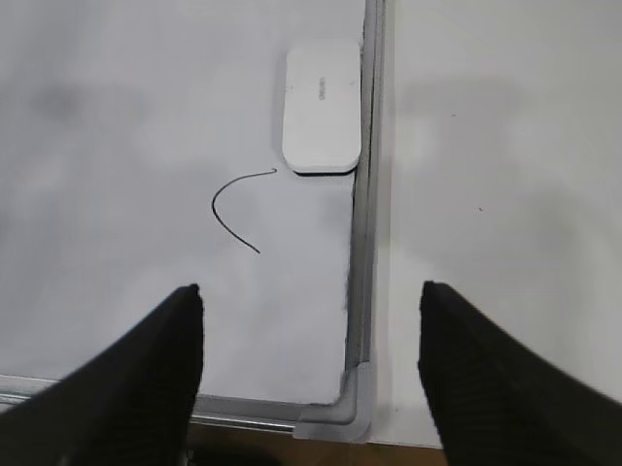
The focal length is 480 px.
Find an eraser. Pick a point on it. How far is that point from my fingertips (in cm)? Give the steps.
Where the fingertips would meet: at (308, 315), depth ~ 12.1 cm
Eraser: at (321, 106), depth ~ 39.0 cm
Forward = object depth - fingertip depth = 39.0 - 12.1 = 26.9 cm
Right of the fingertips ~ 0.8 cm
Down from the fingertips ~ -11.5 cm
Straight-line distance = sqrt(forward**2 + right**2 + down**2) = sqrt(26.9**2 + 0.8**2 + (-11.5)**2) = 29.3 cm
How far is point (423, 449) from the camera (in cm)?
30.3
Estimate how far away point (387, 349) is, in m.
0.33
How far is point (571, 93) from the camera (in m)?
0.41
